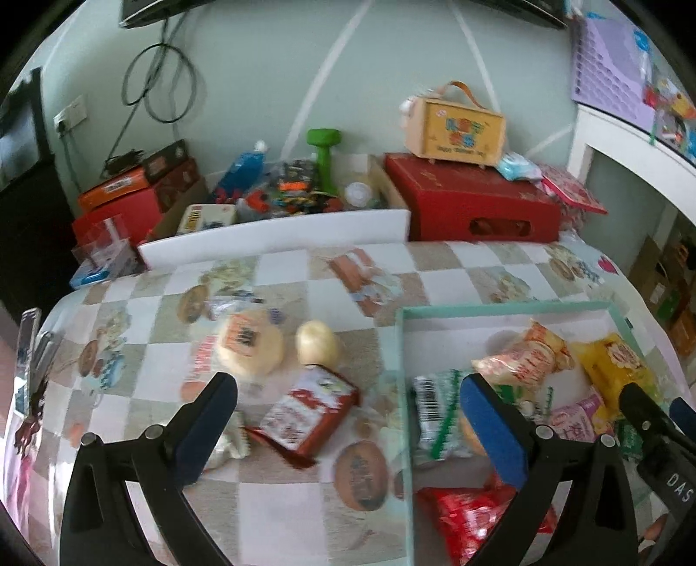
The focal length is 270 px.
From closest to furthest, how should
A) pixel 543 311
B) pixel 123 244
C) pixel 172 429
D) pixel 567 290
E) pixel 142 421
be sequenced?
pixel 172 429 < pixel 142 421 < pixel 543 311 < pixel 567 290 < pixel 123 244

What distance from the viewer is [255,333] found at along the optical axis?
0.200 meters

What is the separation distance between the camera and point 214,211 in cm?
42.3

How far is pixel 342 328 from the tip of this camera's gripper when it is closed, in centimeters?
11.8

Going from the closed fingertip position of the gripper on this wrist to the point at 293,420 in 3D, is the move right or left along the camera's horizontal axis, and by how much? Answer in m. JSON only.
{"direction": "left", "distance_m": 0.036}

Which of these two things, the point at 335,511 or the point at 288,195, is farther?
the point at 288,195

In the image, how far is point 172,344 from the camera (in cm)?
23.0

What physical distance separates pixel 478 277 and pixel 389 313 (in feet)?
0.411

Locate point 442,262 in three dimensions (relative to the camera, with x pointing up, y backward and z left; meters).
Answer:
(0.045, -0.306, -0.115)

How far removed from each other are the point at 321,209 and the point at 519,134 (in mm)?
581

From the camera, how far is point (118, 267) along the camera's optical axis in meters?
0.371

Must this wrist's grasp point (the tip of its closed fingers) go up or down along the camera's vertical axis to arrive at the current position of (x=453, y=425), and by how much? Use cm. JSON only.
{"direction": "down", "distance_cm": 4.2}

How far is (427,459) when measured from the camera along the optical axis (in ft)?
0.479

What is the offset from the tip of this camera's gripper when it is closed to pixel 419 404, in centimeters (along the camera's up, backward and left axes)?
(-3.6, -3.6, -4.9)

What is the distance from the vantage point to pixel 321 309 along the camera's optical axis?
0.859ft

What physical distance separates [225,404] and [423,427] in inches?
4.76

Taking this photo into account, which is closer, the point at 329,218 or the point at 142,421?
the point at 142,421

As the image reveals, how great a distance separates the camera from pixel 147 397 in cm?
18.8

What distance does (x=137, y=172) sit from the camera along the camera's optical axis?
34.1 cm

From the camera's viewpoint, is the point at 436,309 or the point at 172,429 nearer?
the point at 172,429

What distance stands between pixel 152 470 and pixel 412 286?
27.1 cm

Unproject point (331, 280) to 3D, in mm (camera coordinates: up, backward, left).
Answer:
(20, -286, 16)

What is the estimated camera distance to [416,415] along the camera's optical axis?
0.549ft

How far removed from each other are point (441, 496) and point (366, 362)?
0.420 feet

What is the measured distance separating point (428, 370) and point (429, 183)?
12.85 inches

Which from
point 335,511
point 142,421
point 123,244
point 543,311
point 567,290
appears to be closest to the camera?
point 335,511

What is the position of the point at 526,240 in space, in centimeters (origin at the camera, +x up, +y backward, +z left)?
(11.1, -41.9, -34.3)
